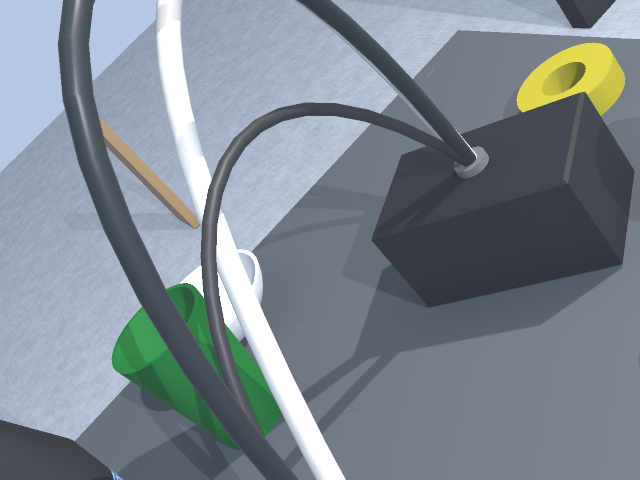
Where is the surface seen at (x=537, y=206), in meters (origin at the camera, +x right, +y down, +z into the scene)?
(0.112, -0.017, 0.496)

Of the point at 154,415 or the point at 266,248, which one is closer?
the point at 154,415

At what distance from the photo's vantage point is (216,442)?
0.628 metres

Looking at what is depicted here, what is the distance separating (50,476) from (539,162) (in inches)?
11.24

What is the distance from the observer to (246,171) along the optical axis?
9.720 feet

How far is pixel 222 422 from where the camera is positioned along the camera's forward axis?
31.8 centimetres

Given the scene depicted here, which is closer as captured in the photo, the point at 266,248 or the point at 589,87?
the point at 589,87

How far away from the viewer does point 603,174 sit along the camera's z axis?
51.7 centimetres

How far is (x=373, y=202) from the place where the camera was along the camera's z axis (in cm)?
71.6

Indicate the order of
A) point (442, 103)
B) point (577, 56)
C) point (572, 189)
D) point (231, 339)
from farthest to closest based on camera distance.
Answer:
point (442, 103), point (577, 56), point (231, 339), point (572, 189)

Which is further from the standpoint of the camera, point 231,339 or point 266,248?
point 266,248

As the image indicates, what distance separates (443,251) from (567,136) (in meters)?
0.094

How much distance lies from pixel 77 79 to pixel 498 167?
0.296m

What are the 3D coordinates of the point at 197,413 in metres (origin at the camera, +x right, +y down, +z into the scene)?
(-0.074, 0.104, 0.578)

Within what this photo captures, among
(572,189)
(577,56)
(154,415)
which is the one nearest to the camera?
(572,189)

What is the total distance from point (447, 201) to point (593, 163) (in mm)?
80

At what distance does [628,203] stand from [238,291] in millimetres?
253

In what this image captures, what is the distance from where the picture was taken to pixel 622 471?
16.69 inches

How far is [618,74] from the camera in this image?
2.027 ft

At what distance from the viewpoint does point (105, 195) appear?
282 mm

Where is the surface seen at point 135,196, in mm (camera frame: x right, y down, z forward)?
(-654, -154, 3408)

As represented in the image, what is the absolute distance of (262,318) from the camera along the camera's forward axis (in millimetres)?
395

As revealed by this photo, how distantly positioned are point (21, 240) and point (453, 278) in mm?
3541
